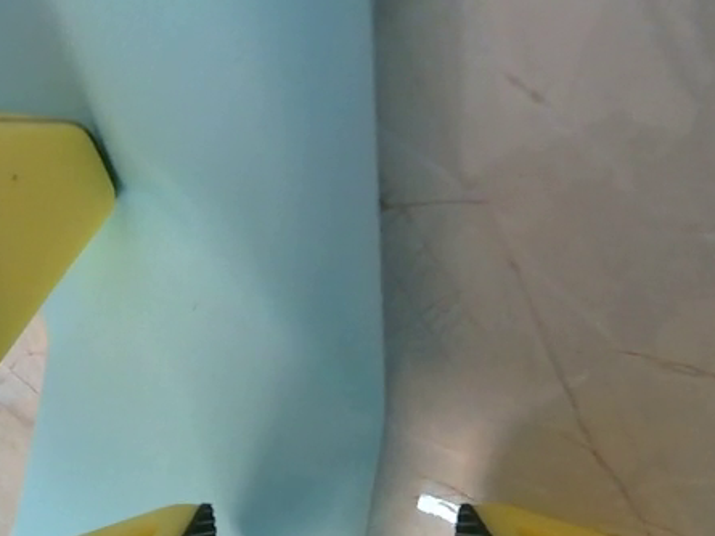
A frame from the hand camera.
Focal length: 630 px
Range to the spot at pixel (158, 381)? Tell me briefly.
About 12.5 cm.

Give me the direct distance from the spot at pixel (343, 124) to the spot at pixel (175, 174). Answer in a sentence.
The distance is about 3.2 cm.

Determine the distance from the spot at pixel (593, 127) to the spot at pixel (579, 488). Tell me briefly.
Roughly 4.8 cm.

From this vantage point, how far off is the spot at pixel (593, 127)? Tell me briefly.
6.8 cm.

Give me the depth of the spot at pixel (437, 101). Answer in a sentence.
It's roughly 7.5 cm from the lens.

